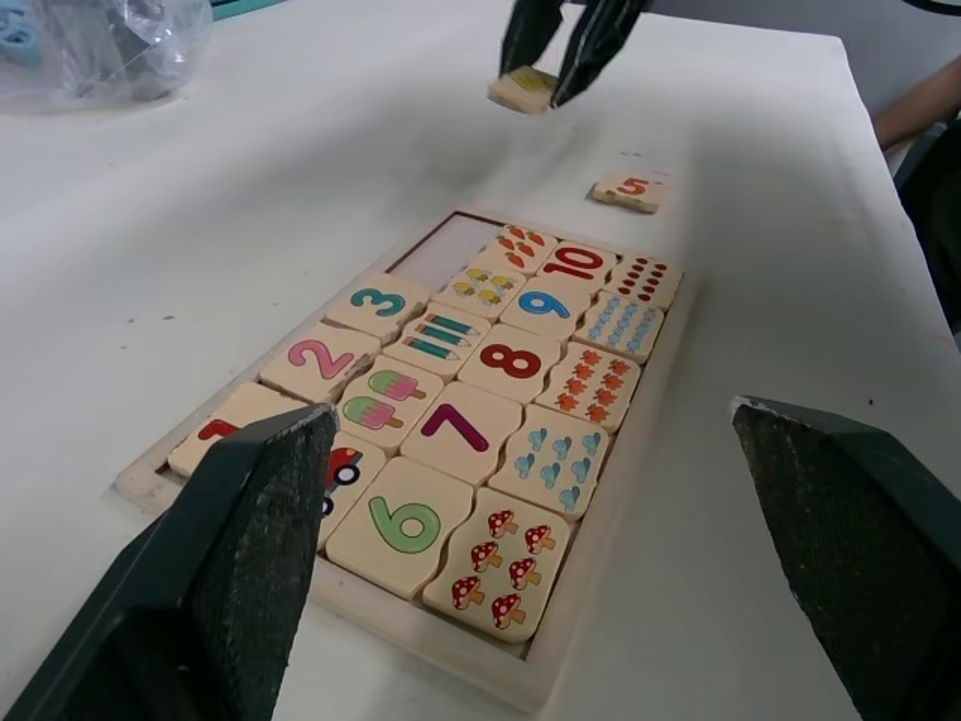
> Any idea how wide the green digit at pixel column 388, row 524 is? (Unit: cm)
1.2 cm
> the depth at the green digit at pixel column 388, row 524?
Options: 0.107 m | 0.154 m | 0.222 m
0.154 m
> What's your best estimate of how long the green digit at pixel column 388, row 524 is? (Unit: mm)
18 mm
